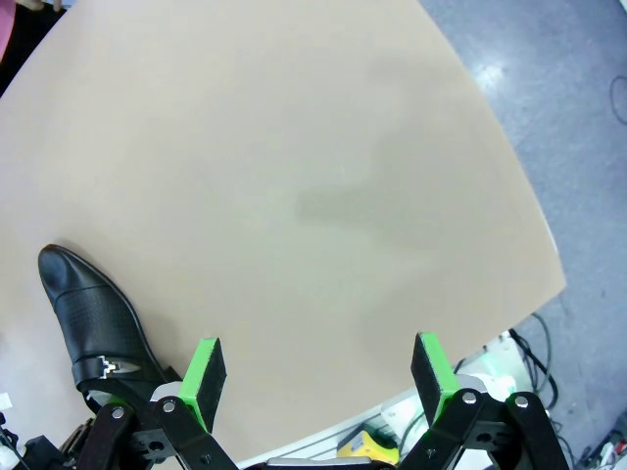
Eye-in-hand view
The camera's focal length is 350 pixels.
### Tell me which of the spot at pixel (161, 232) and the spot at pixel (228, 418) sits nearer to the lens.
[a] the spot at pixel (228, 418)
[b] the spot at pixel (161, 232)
[b] the spot at pixel (161, 232)

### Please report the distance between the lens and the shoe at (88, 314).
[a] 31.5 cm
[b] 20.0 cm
[a] 31.5 cm

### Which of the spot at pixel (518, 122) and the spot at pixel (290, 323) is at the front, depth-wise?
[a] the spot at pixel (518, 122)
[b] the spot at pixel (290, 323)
[b] the spot at pixel (290, 323)

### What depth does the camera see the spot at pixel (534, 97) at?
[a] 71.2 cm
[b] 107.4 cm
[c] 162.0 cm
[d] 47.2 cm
[b] 107.4 cm

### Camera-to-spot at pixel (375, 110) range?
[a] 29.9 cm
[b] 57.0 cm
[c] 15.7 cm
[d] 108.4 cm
[a] 29.9 cm

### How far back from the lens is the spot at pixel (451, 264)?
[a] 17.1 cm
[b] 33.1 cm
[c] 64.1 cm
[b] 33.1 cm

